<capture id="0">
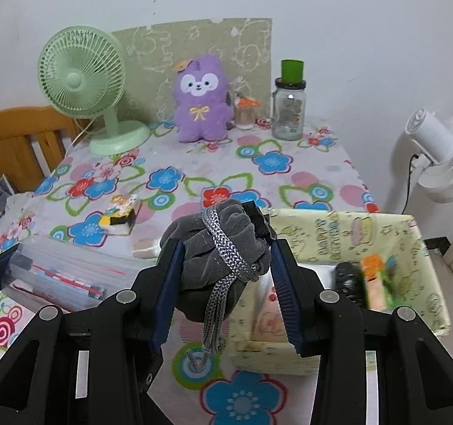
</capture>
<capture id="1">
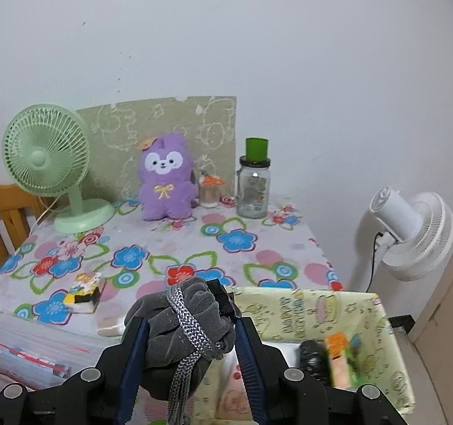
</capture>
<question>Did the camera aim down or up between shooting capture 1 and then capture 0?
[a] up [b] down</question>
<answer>b</answer>
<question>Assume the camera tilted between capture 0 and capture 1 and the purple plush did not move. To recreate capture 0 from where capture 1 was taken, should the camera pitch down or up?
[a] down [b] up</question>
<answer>a</answer>
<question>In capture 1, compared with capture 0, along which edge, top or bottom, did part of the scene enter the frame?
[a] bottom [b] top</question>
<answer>b</answer>
